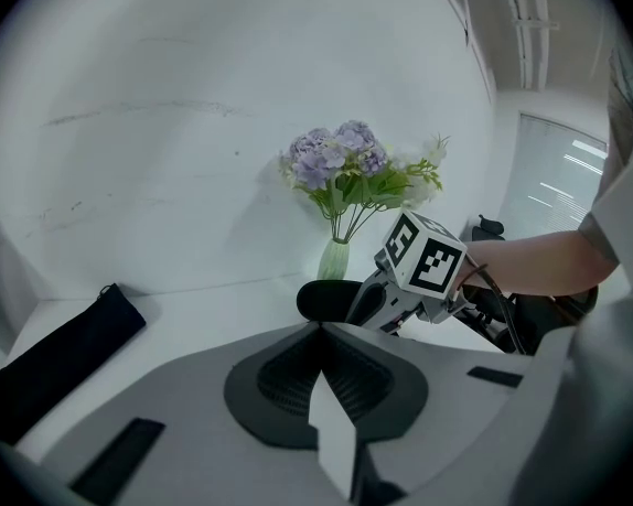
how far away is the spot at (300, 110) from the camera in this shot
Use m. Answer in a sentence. From the look of it, the spot at (300, 110) is 0.225 m from the camera.
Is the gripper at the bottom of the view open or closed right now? The gripper looks closed, with its dark fingers meeting in the middle.
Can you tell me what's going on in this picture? A wrist-level view shows a white table against a scuffed white wall, with a vase of purple and white flowers, a black pouch, and a person's arm beside a device carrying a cube with black-and-white markers.
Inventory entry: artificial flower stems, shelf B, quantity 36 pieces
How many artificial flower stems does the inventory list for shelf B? 36 pieces
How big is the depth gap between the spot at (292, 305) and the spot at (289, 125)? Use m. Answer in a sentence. The depth of the spot at (292, 305) exceeds that of the spot at (289, 125) by 0.090 m.
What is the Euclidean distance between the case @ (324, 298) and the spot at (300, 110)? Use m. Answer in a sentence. The spot at (300, 110) lies at a distance from the case @ (324, 298) of about 0.339 m.
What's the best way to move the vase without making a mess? Hold it upright, gripping the vase body gently.
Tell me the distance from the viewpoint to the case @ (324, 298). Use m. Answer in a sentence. The distance between the lens and the case @ (324, 298) is 0.309 m.
